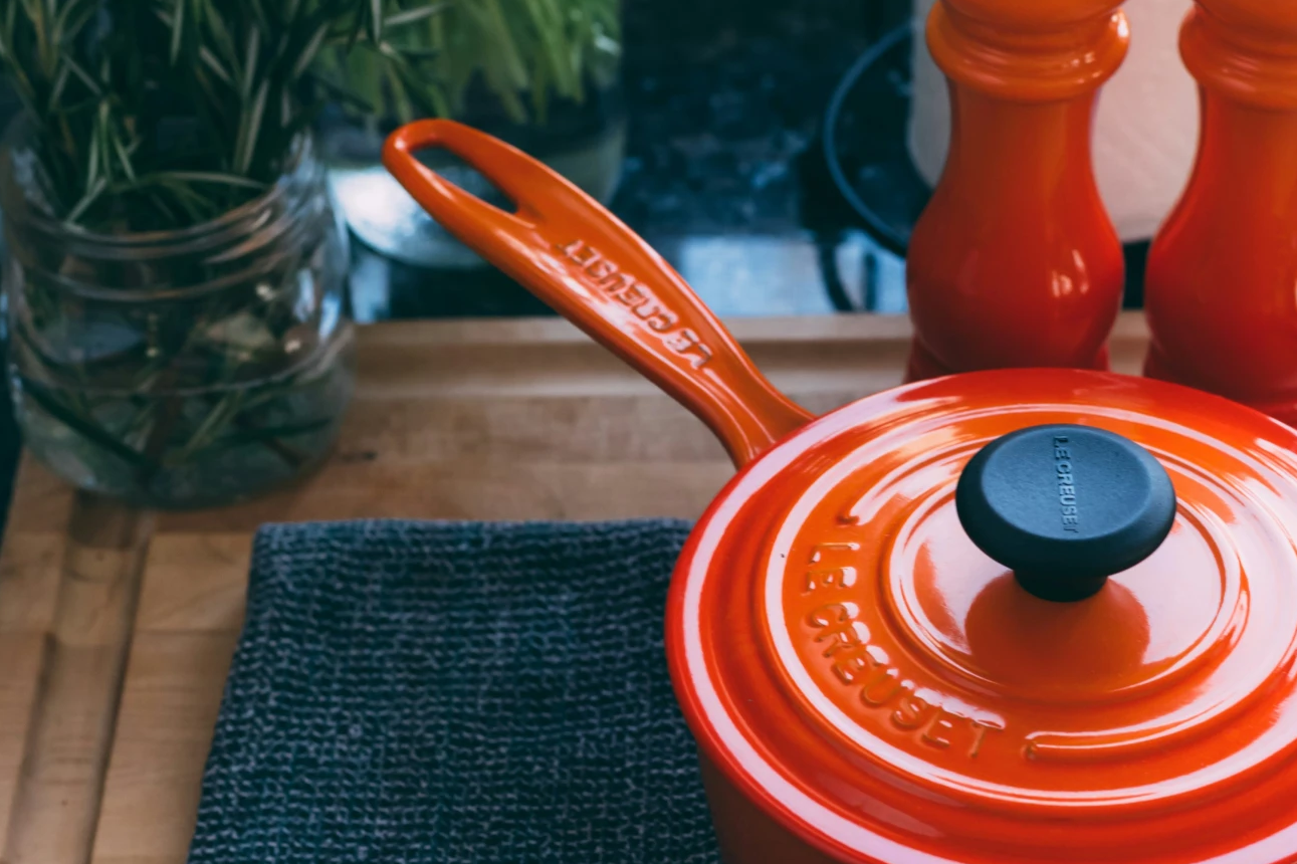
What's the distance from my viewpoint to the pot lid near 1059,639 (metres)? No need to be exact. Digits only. 0.79
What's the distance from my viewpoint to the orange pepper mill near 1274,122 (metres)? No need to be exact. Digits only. 0.88
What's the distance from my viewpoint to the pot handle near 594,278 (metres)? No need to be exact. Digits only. 0.91
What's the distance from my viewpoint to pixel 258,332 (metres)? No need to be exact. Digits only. 0.99
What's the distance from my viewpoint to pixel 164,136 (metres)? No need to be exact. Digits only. 1.01
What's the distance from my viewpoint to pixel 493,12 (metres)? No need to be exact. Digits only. 1.04
